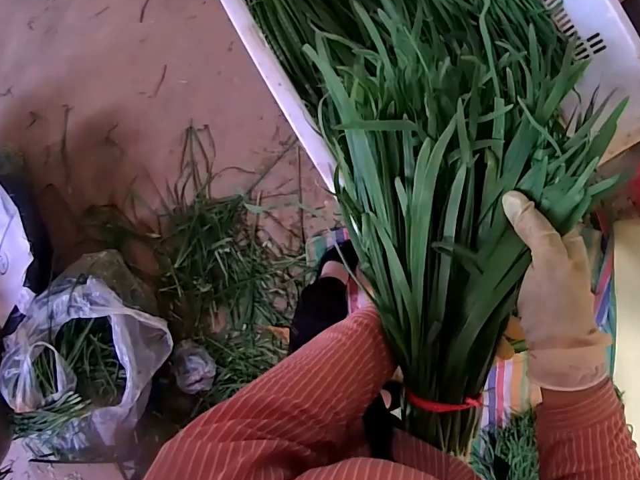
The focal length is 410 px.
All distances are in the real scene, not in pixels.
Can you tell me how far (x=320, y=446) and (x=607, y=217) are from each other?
116.5 centimetres

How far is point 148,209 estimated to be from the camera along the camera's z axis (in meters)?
1.201

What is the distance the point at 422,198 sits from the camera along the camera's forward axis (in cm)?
28.8

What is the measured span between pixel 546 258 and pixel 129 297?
1096mm

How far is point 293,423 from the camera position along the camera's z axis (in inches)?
12.09

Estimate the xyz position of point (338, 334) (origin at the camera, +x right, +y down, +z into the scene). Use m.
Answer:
(0.016, 0.091, 0.393)

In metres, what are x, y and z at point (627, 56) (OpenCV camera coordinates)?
(0.393, -0.277, 0.409)

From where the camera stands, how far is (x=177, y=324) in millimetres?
1204

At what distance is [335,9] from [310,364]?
519mm

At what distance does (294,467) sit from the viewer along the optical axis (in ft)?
0.876

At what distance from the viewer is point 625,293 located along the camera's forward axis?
99.4cm

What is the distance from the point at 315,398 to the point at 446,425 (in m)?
0.154

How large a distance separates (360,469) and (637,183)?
124.9cm

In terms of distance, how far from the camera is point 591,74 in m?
0.496

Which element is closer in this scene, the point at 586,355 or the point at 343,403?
the point at 586,355

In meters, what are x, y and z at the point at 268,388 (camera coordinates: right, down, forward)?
(-0.047, 0.121, 0.329)

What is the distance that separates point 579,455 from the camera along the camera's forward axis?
238 mm

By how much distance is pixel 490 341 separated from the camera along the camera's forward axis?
1.084 ft

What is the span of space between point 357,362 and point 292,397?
7.3 centimetres
